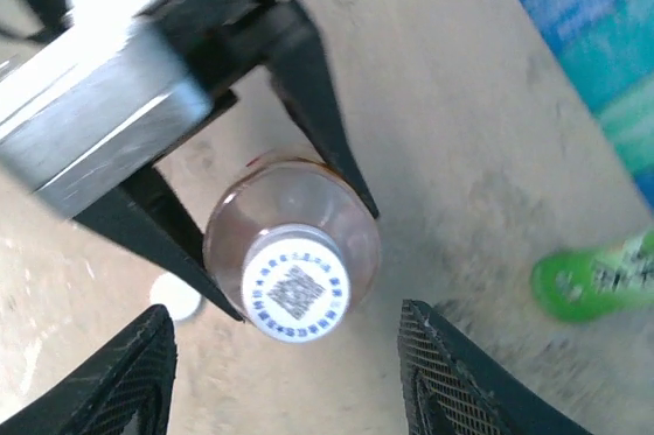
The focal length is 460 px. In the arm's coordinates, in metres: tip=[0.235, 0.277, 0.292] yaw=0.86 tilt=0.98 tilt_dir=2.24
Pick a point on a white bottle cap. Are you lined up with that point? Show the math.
White bottle cap: pixel (294, 282)
Spot straight below the gripper: (259, 341)
Error right in the picture ≈ 0.007 m
Error up in the picture ≈ 0.014 m
Picture right, in the arm's axes = (cos(yaw), sin(yaw)) = (cos(0.86), sin(0.86)) = (0.652, 0.758)
Picture up, in the arm's axes = (-sin(yaw), cos(yaw)) = (-0.758, 0.652)
Move = error right × picture right + error up × picture up = 0.007 × (0.652, 0.758) + 0.014 × (-0.758, 0.652) = (-0.006, 0.014) m
New position = tip + move = (0.235, 0.277) + (-0.006, 0.014) = (0.229, 0.291) m
Distance to move = √((-0.006)² + 0.014²) = 0.015 m
Lined up (within 0.02 m)? 0.015 < 0.02, so yes
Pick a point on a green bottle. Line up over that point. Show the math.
Green bottle: pixel (579, 286)
Spot straight below the gripper: (259, 341)
Error right in the picture ≈ 0.323 m
Error up in the picture ≈ 0.074 m
Picture right, in the arm's axes = (cos(yaw), sin(yaw)) = (cos(0.86), sin(0.86)) = (0.652, 0.758)
Picture up, in the arm's axes = (-sin(yaw), cos(yaw)) = (-0.758, 0.652)
Move = error right × picture right + error up × picture up = 0.323 × (0.652, 0.758) + 0.074 × (-0.758, 0.652) = (0.155, 0.293) m
New position = tip + move = (0.235, 0.277) + (0.155, 0.293) = (0.390, 0.570) m
Distance to move = √(0.155² + 0.293²) = 0.331 m
Lined up to begin with (within 0.02 m)? 0.331 ≥ 0.02, so no
